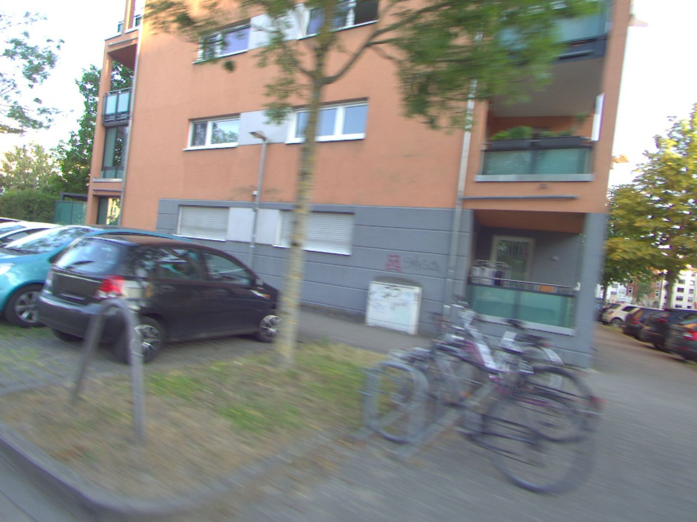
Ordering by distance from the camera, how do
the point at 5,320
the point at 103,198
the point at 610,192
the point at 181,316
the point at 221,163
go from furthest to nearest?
1. the point at 103,198
2. the point at 221,163
3. the point at 610,192
4. the point at 5,320
5. the point at 181,316

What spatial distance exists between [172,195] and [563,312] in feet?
40.5

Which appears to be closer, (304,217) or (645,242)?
(304,217)

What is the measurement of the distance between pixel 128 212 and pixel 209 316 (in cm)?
1204

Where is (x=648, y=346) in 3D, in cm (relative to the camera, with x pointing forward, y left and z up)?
(1500, -1038, -286)

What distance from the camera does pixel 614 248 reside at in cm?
2011

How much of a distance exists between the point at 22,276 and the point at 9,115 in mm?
8273

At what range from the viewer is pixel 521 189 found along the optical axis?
8.73m

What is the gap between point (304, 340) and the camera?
23.7 feet

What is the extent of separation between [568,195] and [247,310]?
20.3 ft

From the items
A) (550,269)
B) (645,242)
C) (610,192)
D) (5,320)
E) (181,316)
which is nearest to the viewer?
(181,316)

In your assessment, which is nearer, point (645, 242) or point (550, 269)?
point (550, 269)

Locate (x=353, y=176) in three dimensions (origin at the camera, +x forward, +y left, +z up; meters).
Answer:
(10.87, -0.11, 2.05)

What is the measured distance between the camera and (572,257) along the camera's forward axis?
35.9 feet

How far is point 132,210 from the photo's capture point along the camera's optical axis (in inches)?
624

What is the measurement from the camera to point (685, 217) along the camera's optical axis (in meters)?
19.7

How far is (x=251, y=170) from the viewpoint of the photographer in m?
12.8

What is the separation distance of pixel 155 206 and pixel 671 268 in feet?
70.6

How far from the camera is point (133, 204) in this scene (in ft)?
51.9

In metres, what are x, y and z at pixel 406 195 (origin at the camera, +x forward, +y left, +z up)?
(10.01, -1.34, 1.45)

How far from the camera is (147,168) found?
1552 cm

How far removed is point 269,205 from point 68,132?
60.2 feet

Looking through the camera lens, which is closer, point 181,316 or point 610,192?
point 181,316
